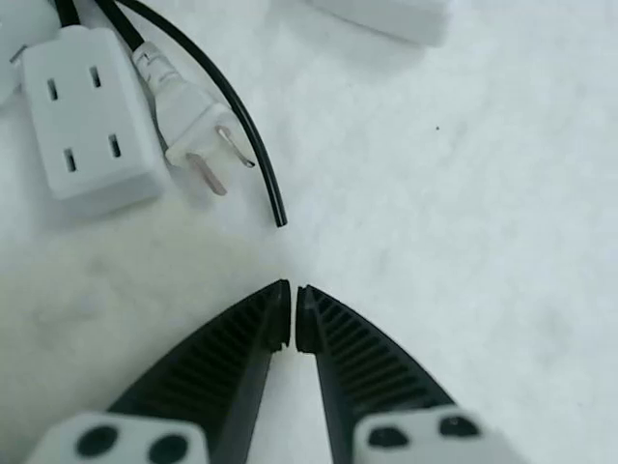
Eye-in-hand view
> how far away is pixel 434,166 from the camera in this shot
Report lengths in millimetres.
143
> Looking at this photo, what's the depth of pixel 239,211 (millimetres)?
141
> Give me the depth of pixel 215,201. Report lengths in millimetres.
141
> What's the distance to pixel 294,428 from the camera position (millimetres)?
131
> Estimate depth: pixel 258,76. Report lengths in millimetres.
145
